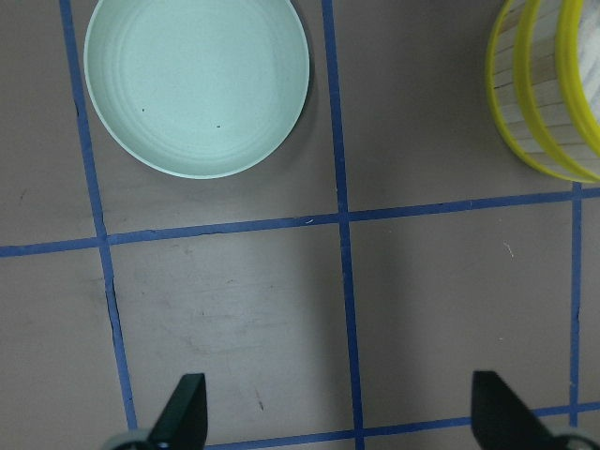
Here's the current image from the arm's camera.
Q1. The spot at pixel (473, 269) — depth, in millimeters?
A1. 452 millimeters

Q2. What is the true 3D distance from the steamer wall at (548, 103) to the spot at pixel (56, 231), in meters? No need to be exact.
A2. 0.46 meters

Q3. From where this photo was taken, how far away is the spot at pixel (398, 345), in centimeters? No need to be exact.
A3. 46 centimeters

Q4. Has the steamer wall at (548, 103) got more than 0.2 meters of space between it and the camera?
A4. yes

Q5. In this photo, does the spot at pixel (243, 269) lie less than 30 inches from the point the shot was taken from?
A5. yes

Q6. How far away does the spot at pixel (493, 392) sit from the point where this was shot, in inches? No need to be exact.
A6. 5 inches

